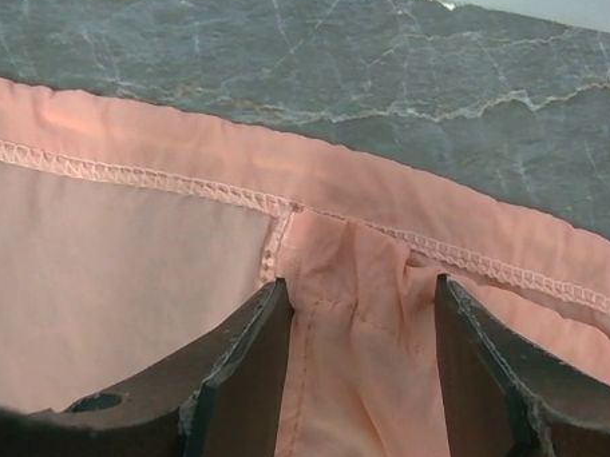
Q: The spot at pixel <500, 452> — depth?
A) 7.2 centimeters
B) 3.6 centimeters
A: A
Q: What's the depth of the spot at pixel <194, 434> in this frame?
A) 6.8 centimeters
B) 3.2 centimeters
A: A
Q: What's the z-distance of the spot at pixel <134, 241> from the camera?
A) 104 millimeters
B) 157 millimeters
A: B
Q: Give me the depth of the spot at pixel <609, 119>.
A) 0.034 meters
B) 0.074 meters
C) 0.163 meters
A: C
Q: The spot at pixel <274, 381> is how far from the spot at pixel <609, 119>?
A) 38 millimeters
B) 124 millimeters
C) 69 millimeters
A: B
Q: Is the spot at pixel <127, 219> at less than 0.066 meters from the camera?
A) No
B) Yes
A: A
